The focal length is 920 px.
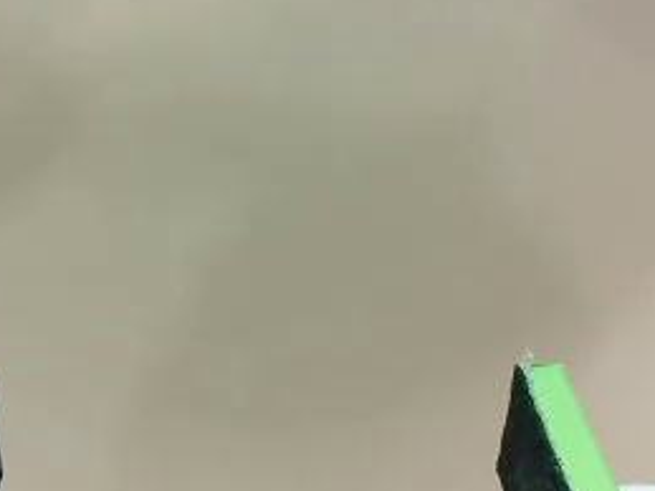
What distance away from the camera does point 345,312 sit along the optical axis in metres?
0.453

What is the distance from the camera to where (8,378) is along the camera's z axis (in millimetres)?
421

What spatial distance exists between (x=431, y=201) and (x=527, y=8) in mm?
169

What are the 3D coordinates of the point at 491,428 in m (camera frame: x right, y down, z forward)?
(0.079, 0.088, 0.426)

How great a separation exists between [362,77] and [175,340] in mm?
196

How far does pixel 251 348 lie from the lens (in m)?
0.439

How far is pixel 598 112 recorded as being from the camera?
52.9 centimetres

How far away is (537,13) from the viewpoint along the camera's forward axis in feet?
1.860

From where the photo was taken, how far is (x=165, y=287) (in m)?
0.454

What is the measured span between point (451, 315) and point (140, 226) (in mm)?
167

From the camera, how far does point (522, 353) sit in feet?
1.464

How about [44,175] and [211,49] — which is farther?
[211,49]

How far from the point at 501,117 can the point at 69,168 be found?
0.815 feet

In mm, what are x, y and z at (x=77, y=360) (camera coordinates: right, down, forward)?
(-121, 57, 430)

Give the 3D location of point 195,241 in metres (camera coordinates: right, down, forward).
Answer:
(-0.068, -0.002, 0.467)

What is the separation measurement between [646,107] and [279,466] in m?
0.309

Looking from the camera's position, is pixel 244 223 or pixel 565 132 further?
pixel 565 132

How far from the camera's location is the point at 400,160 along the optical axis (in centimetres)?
50.1

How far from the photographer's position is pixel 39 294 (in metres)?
0.445

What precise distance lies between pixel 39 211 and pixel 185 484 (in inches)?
6.71
